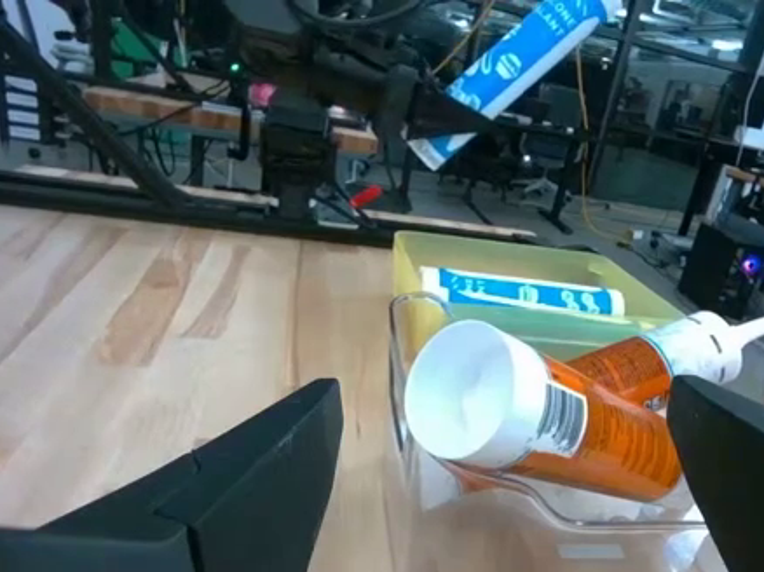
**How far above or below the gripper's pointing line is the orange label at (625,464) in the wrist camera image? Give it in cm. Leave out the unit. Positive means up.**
-8.4

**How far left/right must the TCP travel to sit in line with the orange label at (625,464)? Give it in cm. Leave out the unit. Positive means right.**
5.4

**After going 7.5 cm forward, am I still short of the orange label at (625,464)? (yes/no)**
Yes.

